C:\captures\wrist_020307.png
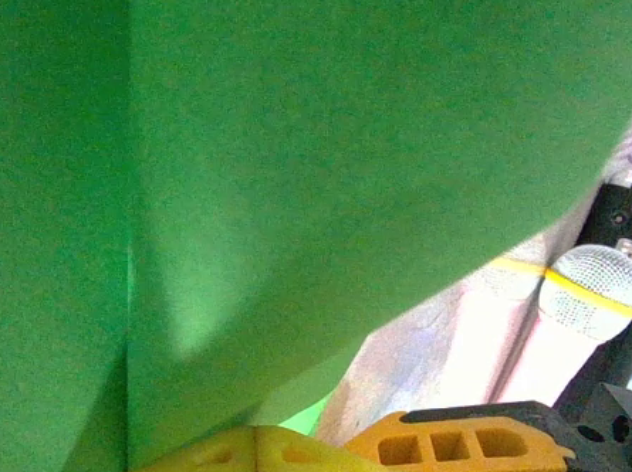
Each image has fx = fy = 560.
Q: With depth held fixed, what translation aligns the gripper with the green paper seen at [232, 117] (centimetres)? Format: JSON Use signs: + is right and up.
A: {"right_cm": -0.3, "up_cm": 5.9}
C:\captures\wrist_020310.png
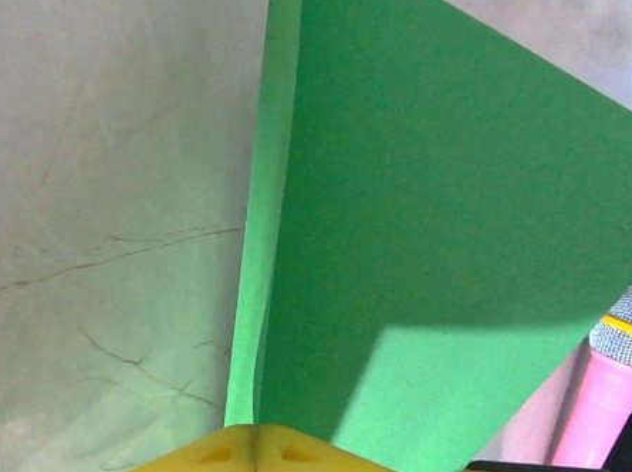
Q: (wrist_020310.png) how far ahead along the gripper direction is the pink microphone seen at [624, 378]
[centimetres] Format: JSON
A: {"estimate_cm": 20.0}
